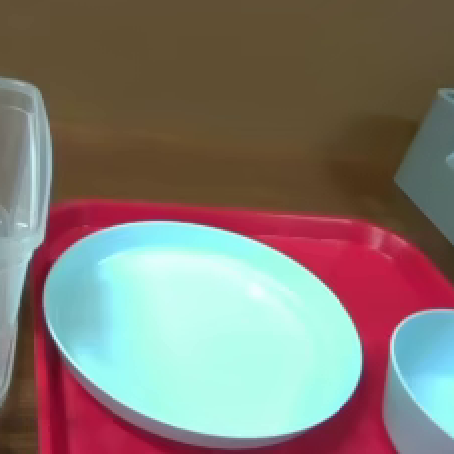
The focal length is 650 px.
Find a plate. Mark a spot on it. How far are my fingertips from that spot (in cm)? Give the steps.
Where the fingertips would meet: pixel (172, 433), depth ~ 9.5 cm
Plate: pixel (206, 335), depth ~ 38.3 cm
Forward = object depth - fingertip depth = 38.3 - 9.5 = 28.8 cm
Right of the fingertips ~ 1.7 cm
Down from the fingertips ~ 4.3 cm
Total distance = sqrt(forward**2 + right**2 + down**2) = sqrt(28.8**2 + 1.7**2 + 4.3**2) = 29.2 cm
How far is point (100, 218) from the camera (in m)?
0.47
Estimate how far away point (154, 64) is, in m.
0.61
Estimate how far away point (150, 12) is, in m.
0.58
